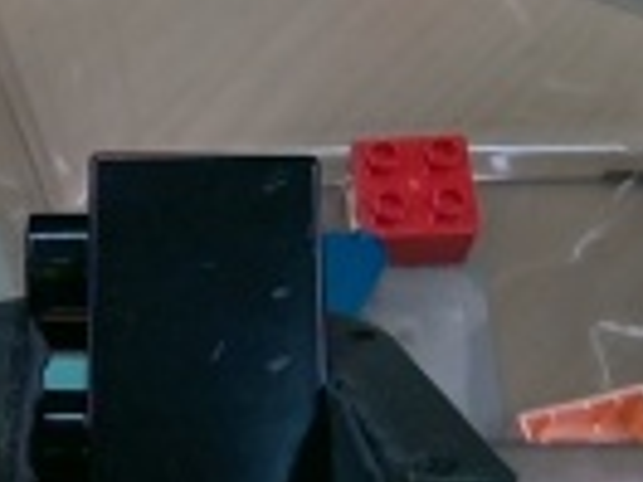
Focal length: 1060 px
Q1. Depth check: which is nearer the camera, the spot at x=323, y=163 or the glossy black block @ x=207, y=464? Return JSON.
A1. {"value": "glossy black block @ x=207, y=464"}

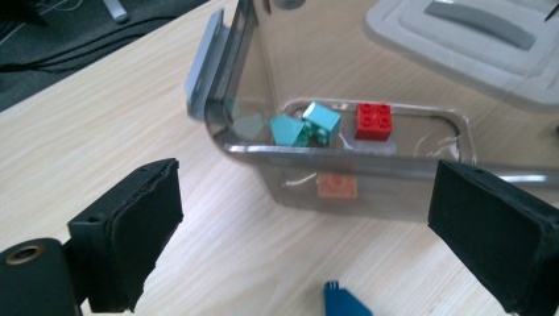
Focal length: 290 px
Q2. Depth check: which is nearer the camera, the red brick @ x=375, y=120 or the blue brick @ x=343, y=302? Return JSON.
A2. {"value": "blue brick"}

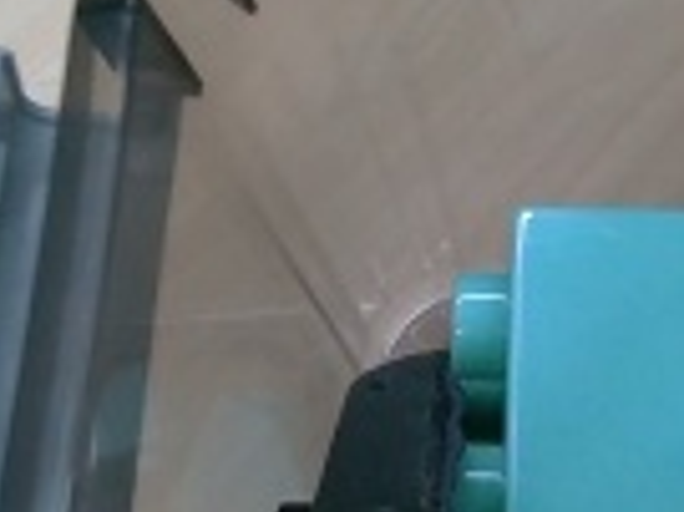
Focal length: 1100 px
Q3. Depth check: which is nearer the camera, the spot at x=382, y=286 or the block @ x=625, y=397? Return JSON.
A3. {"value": "block @ x=625, y=397"}

